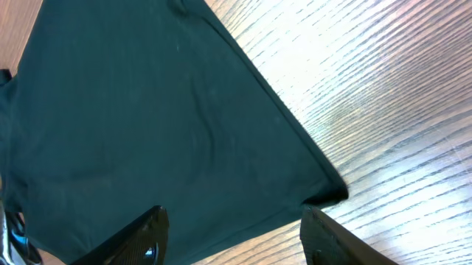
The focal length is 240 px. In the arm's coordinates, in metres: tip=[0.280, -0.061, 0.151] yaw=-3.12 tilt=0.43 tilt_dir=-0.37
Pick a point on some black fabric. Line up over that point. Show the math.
Black fabric: pixel (148, 121)
Going straight down, the gripper lands at: (298, 127)
Gap right in the picture ≈ -0.195 m
Gap up in the picture ≈ -0.014 m (measured in the arm's xy plane; from this camera angle, the point appears above the landing spot)
Picture right, in the arm's axes = (cos(yaw), sin(yaw)) = (cos(-3.12), sin(-3.12)) = (-1.000, -0.022)
Picture up, in the arm's axes = (-sin(yaw), cos(yaw)) = (0.022, -1.000)
Move = gap right × picture right + gap up × picture up = -0.195 × (-1.000, -0.022) + (-0.014) × (0.022, -1.000) = (0.195, 0.018) m
New position = tip + move = (0.280, -0.061) + (0.195, 0.018) = (0.475, -0.043) m
Length of the move = √(0.195² + 0.018²) = 0.196 m
Lined up already (within 0.02 m)? 0.196 ≥ 0.02, so no
